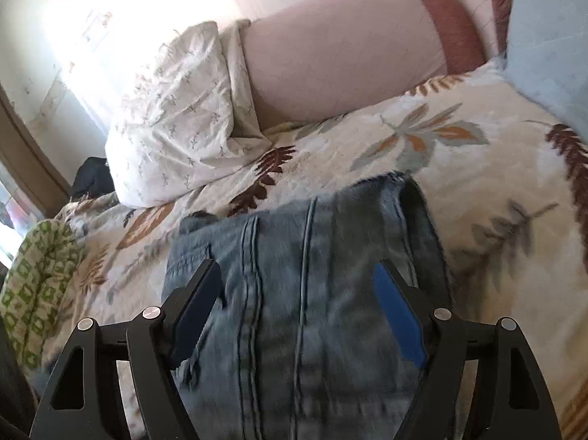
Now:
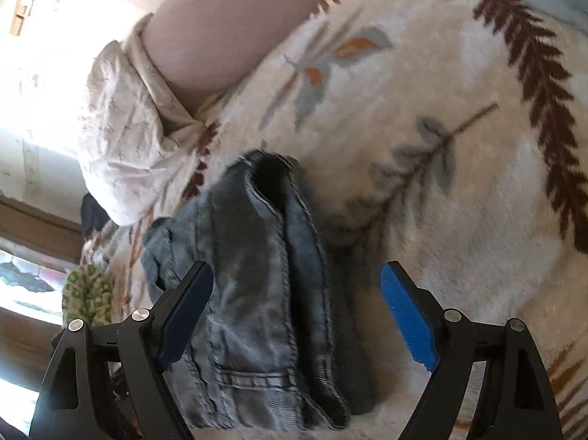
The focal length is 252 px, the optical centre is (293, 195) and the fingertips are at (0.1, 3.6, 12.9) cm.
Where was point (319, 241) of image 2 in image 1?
[445, 270]
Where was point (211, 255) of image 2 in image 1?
[326, 256]
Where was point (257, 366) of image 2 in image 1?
[370, 389]
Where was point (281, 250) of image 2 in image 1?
[411, 270]
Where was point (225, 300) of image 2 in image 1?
[337, 311]
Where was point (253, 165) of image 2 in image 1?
[402, 183]
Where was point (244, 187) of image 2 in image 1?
[378, 200]
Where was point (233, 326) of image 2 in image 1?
[348, 342]
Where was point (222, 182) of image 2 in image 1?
[350, 190]
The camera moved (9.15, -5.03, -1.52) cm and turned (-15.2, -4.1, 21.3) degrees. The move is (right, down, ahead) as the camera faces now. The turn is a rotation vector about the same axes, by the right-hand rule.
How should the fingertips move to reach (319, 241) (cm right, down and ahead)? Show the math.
In image 1: (445, 270)
Lens distortion: too large to triangulate
Depth ≈ 13.7 cm
Right of the camera = (x - centre x) * depth / focal length = (319 - 293) * 13.7 / 252 = 1.4 cm
Down from the camera = (y - centre y) * depth / focal length = (241 - 195) * 13.7 / 252 = 2.5 cm
From the fingertips = (right, down, depth) - fingertips = (1.4, 2.5, 13.7) - (0.1, 3.6, 12.9) = (1.3, -1.1, 0.8) cm
Between the fingers? maybe
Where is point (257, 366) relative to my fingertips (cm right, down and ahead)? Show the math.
In image 1: (370, 389)
Lens distortion: too large to triangulate
Depth ≈ 11.7 cm
Right of the camera ≈ -2.0 cm
Down from the camera ≈ 9.6 cm
From the fingertips = (right, down, depth) - fingertips = (-2.0, 9.6, 11.7) - (0.1, 3.6, 12.9) = (-2.1, 6.0, -1.2) cm
Between the fingers? no
